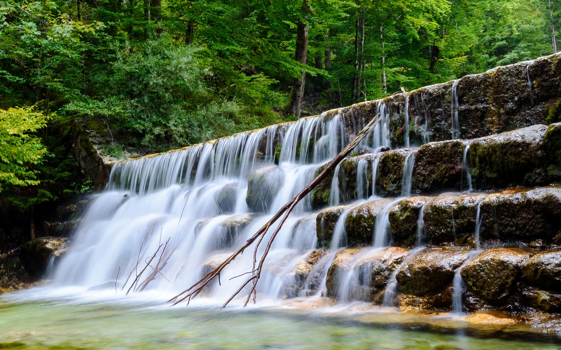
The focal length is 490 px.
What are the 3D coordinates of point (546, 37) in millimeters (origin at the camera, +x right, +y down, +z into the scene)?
(21572, -11313, 42704)

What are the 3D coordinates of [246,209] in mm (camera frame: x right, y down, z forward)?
(-668, 645, 9140)

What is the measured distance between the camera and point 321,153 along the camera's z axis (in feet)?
31.6

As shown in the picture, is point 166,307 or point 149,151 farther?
point 149,151

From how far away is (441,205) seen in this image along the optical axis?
5875mm

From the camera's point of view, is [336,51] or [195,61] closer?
[195,61]

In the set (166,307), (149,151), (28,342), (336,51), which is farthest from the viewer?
(336,51)

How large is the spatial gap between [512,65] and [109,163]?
345 inches

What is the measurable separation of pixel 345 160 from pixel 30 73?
8.66 meters

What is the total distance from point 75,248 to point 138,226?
1.67m

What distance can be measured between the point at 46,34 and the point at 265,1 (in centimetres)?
738

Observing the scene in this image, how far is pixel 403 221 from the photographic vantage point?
20.1ft

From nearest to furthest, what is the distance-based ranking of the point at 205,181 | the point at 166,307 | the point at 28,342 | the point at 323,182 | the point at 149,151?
the point at 28,342 → the point at 166,307 → the point at 323,182 → the point at 205,181 → the point at 149,151

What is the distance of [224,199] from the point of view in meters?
9.48

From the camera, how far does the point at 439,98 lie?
27.3 feet

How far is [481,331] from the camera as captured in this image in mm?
4343

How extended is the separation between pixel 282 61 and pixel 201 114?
389 cm

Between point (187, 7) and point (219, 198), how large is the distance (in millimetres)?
8065

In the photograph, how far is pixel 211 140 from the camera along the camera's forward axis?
1217 centimetres

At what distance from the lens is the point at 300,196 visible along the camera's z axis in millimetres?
3173

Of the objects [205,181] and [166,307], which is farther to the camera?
[205,181]

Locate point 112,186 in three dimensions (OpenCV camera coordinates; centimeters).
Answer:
(-414, 28, 1164)

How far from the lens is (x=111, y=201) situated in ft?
36.1
